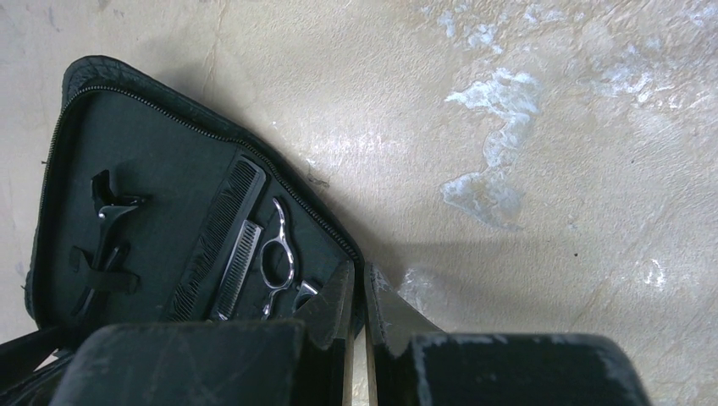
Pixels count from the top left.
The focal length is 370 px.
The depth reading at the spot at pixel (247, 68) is 181 mm.
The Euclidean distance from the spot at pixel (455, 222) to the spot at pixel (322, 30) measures 101 mm.
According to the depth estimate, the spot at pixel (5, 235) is 333 mm from the camera.
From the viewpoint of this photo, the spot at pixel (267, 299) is 186 mm away.
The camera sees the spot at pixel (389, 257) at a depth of 167 mm.
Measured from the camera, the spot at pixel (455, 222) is 151 mm away.
